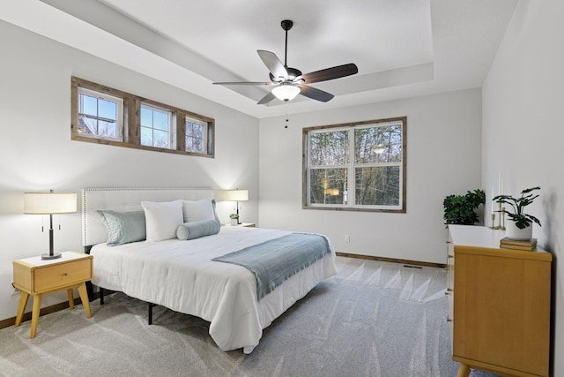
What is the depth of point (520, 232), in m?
1.619
